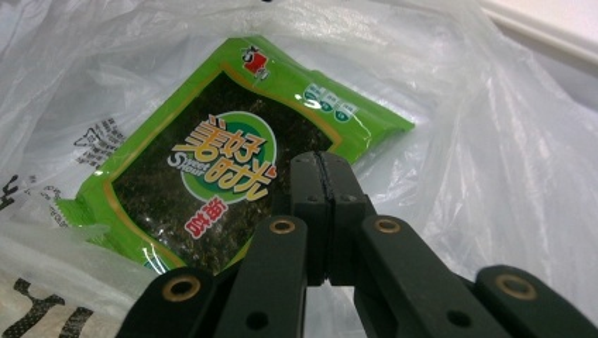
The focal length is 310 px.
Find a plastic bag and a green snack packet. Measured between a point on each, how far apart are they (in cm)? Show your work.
Plastic bag: pixel (487, 178), depth ≈ 14.4 cm
Green snack packet: pixel (185, 185), depth ≈ 15.2 cm
Gap across the image ≈ 14.5 cm
Depth gap = 15.2 − 14.4 = 0.8 cm
Straight-line distance = √(gap across the image² + depth gap²) = √(14.5² + 0.8²) = 14.5 cm
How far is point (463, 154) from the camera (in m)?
0.150
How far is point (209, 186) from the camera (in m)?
0.149
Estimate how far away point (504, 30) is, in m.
0.164
